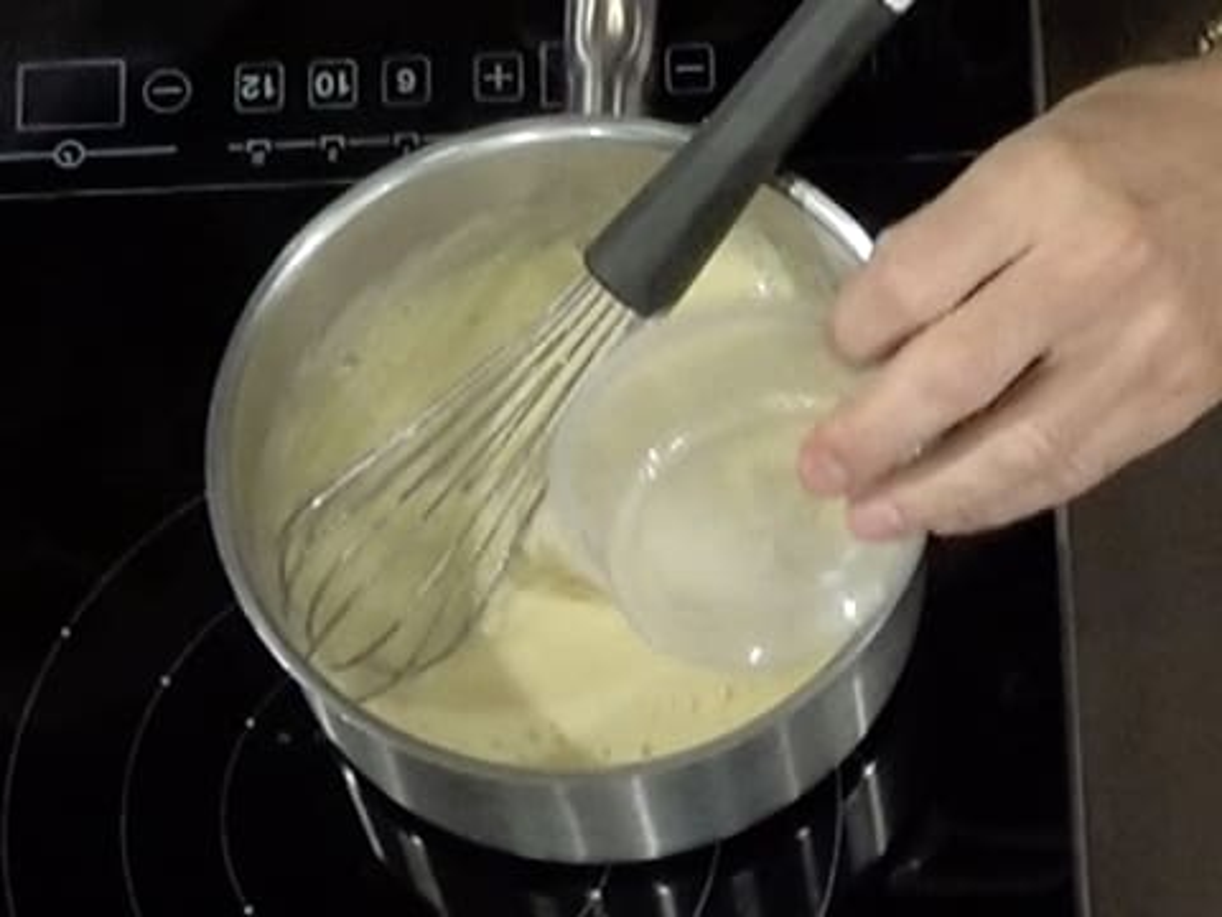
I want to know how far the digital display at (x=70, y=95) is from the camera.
Its depth is about 54.1 in.

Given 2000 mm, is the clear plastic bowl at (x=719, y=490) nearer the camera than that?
yep

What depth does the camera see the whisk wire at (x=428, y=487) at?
Depth: 50.6 in.

